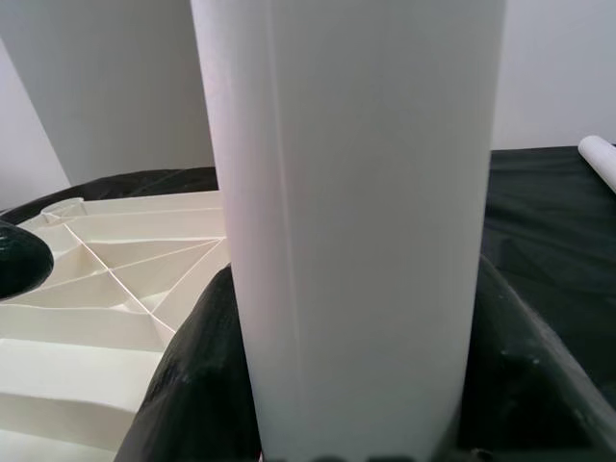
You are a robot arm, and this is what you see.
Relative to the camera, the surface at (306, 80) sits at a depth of 0.05m.
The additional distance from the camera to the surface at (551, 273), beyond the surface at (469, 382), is 0.25m.
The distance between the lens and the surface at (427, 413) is 0.06m.
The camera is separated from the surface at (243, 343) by 0.06m.
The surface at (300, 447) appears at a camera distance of 0.06m.
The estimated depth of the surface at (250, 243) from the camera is 0.06m.
